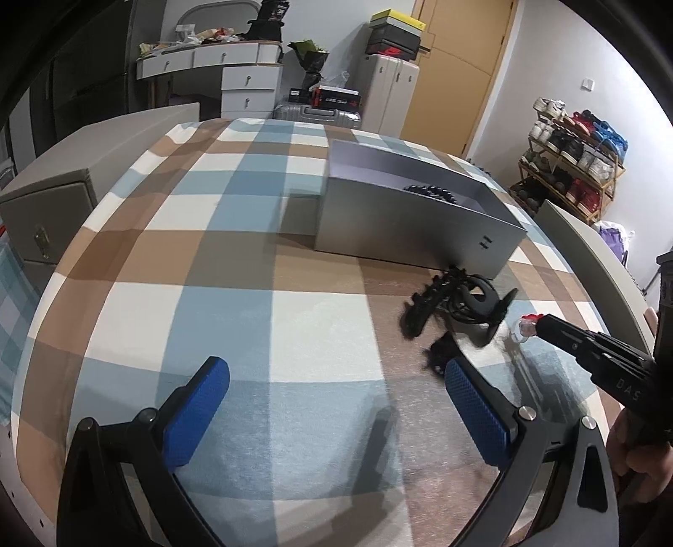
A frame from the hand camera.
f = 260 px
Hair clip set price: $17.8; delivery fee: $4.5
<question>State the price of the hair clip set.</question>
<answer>$17.8</answer>
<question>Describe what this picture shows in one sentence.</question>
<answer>A gripper with two blue-padded jaws reaches over a table with a checked cloth, where an open grey box and some black hair clips lie, with a shoe rack, a door and a white desk in the background.</answer>
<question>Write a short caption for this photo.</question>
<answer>A gripper above a checked tablecloth in a home, with an open box and black hair clips nearby.</answer>
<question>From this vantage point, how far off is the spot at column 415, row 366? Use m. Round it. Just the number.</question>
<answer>0.15</answer>
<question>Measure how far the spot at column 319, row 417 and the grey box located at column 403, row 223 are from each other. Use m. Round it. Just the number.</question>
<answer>0.14</answer>
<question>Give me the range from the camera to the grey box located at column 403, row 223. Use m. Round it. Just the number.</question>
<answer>0.18</answer>
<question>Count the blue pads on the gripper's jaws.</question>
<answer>There are two blue pads.</answer>
